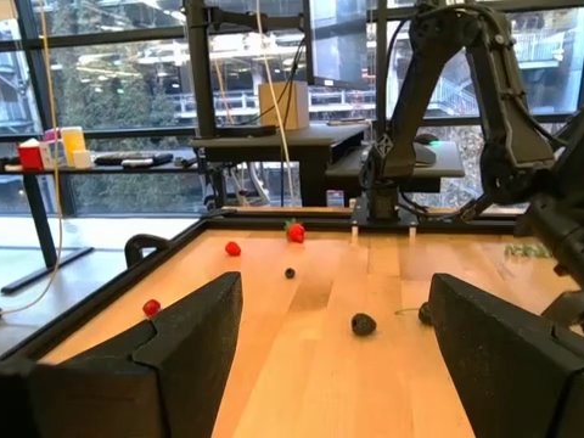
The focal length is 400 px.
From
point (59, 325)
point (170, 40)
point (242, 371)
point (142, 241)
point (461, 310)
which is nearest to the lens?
point (461, 310)

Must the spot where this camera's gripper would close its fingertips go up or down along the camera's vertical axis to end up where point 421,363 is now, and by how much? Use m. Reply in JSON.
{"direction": "down", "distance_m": 0.120}

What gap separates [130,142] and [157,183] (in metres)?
0.377

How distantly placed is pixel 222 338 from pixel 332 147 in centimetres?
104.3

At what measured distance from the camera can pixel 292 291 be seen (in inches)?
21.01

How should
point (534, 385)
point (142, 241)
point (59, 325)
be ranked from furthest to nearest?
1. point (142, 241)
2. point (59, 325)
3. point (534, 385)

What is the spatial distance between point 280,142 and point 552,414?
1056 mm

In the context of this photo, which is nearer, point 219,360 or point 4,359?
point 219,360

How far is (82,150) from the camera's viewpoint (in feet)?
6.731

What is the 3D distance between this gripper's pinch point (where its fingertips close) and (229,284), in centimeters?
3.2

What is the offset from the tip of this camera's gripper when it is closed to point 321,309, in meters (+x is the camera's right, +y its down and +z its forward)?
(0.024, 0.091, 0.375)

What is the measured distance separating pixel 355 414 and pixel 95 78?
3435 millimetres

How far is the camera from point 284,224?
0.785m

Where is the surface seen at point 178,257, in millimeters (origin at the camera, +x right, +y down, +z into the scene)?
(-191, 65, 667)

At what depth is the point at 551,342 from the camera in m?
0.065

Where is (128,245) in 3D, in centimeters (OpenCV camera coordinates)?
(-27.4, 4.4, 66.6)

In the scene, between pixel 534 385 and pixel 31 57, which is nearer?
pixel 534 385

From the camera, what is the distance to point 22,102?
3.166m

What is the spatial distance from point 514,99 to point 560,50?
9.813 ft

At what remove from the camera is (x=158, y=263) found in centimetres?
63.8

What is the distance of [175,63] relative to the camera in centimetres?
302.4

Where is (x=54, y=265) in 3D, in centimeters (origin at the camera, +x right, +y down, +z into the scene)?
(-148.9, 29.4, 249.2)

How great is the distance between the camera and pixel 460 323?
0.287 ft

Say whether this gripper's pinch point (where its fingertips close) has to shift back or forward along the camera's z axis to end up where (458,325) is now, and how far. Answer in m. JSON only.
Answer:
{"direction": "back", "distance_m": 0.021}

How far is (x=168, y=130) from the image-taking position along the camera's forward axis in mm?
3155

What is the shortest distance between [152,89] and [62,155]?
1.258m

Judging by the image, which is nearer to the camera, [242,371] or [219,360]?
[219,360]
